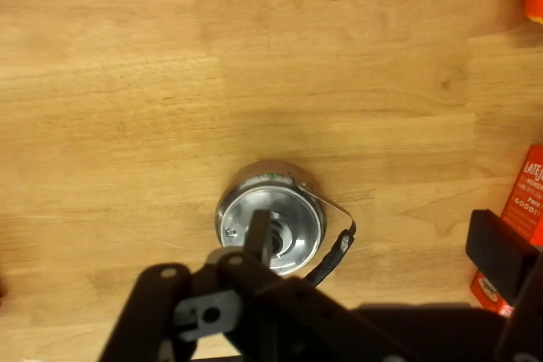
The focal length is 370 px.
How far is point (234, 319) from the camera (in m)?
0.115
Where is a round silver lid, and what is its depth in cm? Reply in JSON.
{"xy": [268, 192], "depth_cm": 33.6}
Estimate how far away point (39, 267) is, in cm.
43.4
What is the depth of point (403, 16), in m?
0.363
